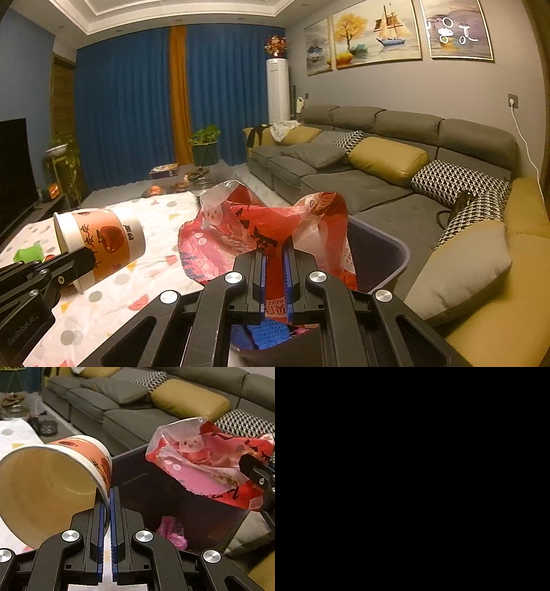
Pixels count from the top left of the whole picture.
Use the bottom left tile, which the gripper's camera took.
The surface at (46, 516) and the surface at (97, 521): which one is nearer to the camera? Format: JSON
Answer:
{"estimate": "surface at (97, 521)"}
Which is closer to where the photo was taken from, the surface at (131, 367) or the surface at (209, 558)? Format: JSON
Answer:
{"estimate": "surface at (209, 558)"}
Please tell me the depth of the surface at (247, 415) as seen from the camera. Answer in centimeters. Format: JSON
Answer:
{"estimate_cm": 135.4}
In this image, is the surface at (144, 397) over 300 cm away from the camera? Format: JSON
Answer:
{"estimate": false}
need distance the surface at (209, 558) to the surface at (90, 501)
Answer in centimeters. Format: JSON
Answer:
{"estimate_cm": 10.3}
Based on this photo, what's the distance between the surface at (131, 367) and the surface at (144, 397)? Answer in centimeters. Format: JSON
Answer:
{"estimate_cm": 75.6}
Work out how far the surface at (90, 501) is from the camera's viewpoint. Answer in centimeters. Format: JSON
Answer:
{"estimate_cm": 15.8}
